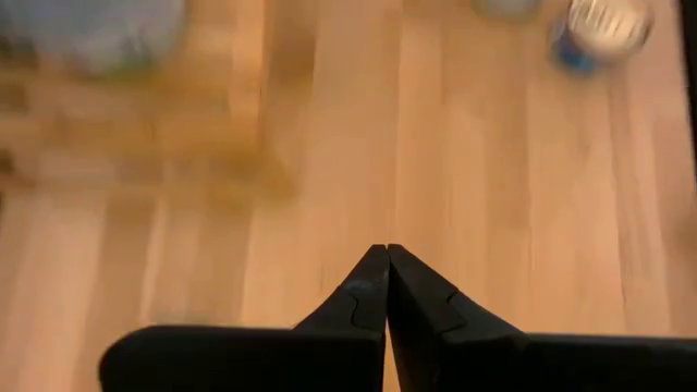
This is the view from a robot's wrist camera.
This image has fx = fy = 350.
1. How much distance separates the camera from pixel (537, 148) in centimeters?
37.1 cm
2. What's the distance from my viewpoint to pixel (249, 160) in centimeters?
35.1 cm
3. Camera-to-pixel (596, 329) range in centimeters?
33.7 cm
